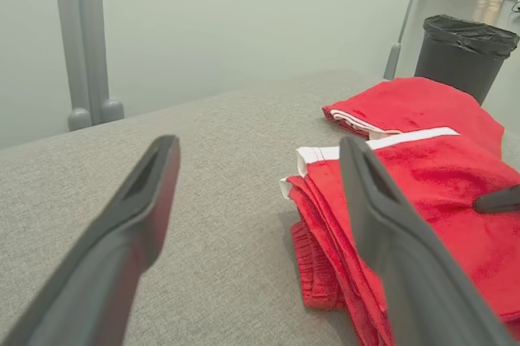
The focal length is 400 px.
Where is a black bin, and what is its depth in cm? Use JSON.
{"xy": [465, 49], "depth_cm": 118.1}
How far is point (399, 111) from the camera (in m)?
0.490
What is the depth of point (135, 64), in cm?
77.7
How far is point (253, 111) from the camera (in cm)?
51.7
